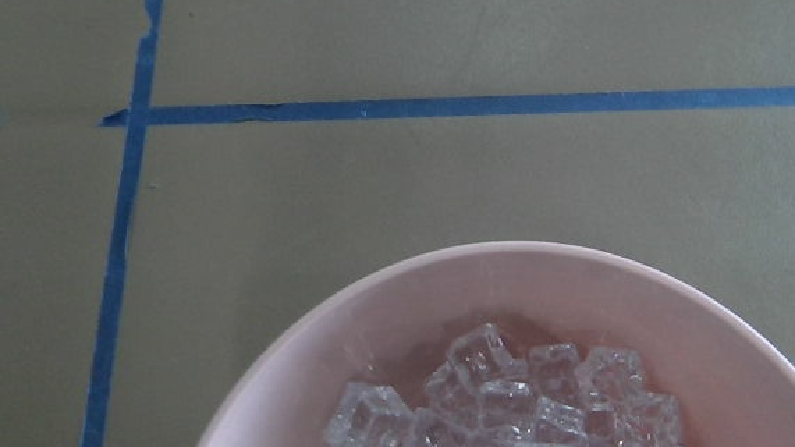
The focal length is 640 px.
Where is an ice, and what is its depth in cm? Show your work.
Pixel: (366, 428)
Edges: (338, 410), (402, 441)
Size in the image = √((402 − 338)² + (441 − 410)²) = 71 px
Real size ≈ 2.7 cm
Depth = focal length × real size ÷ size in the image = 640 × 2.7 ÷ 71 = 24.3 cm
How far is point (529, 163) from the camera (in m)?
0.31
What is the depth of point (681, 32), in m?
0.33
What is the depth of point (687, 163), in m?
0.31
